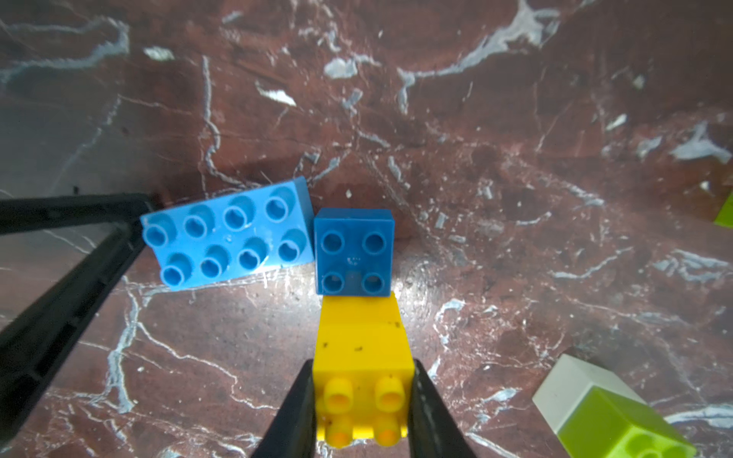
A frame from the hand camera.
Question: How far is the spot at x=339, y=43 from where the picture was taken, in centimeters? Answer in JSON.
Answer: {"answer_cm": 10.2}

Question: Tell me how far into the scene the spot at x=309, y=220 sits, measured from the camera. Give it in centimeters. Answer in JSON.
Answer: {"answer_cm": 10.8}

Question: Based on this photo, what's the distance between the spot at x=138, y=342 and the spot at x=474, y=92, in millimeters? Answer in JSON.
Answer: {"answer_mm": 204}

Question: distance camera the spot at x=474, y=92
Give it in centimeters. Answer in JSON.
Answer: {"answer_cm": 10.6}

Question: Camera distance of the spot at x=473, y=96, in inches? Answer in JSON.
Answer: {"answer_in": 4.2}

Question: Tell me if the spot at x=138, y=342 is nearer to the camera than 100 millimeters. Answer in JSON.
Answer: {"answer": false}

